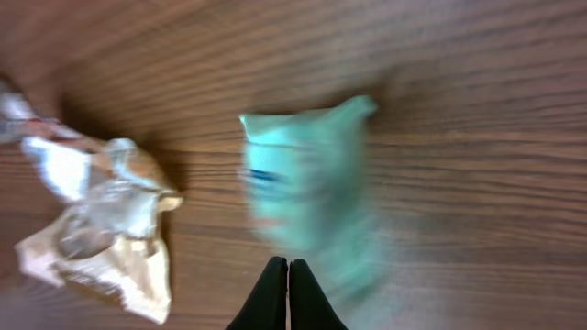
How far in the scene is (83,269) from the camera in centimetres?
27.7

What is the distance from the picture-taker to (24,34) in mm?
252

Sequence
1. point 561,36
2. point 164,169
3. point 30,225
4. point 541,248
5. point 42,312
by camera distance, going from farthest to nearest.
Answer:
point 42,312, point 30,225, point 164,169, point 541,248, point 561,36

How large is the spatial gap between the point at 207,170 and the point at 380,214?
0.134 metres

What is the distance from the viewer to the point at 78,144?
22.0 cm

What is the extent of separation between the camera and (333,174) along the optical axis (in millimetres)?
188

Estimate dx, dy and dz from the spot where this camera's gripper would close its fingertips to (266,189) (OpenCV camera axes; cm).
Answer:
(-1.5, -1.9, 9.3)

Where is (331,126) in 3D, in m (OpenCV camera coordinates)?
(0.025, -0.023, 0.180)

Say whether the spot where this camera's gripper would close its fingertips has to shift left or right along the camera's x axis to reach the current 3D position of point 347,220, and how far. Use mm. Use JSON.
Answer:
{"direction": "right", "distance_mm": 38}

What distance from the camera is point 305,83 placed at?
0.622 ft

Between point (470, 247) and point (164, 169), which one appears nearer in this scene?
point (470, 247)

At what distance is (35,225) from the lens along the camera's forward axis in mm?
338

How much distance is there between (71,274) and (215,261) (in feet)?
0.504

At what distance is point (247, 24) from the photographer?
19.0 cm

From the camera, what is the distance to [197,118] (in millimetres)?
223

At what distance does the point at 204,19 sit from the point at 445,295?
0.250m

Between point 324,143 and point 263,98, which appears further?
point 263,98

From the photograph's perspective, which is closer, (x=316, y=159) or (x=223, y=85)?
(x=316, y=159)

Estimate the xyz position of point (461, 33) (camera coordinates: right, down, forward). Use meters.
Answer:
(0.090, -0.069, 0.155)

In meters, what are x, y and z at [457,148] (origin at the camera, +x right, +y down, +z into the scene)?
(0.098, -0.009, 0.173)

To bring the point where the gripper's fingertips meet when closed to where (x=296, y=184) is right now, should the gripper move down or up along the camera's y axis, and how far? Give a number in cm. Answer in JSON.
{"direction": "up", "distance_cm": 2.2}

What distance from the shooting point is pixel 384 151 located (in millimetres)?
187

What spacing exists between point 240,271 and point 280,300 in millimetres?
200

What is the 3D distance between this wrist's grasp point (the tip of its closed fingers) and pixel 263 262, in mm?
161

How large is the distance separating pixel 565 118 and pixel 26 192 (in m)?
0.469

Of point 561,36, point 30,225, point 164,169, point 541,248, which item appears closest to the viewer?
point 561,36

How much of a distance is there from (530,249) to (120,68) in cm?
31.1
